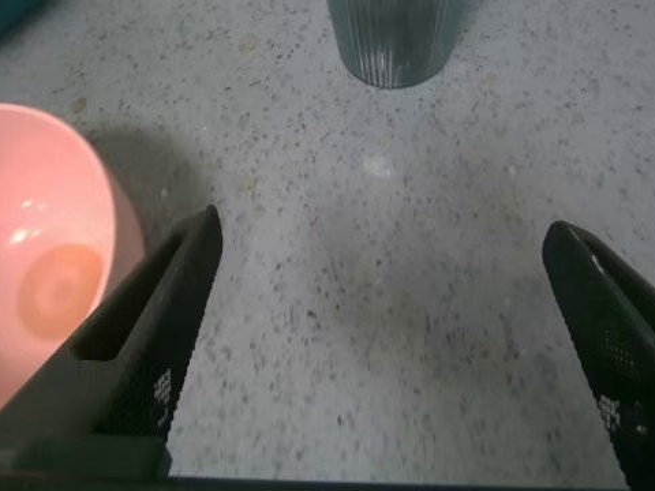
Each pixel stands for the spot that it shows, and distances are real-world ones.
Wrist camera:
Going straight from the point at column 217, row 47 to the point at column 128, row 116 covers 7.3 centimetres.
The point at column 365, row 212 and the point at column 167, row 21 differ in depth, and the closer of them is the point at column 365, row 212.
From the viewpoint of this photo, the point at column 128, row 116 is 28.4 centimetres away.
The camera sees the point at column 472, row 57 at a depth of 26.6 centimetres.
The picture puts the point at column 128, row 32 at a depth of 30.6 centimetres.
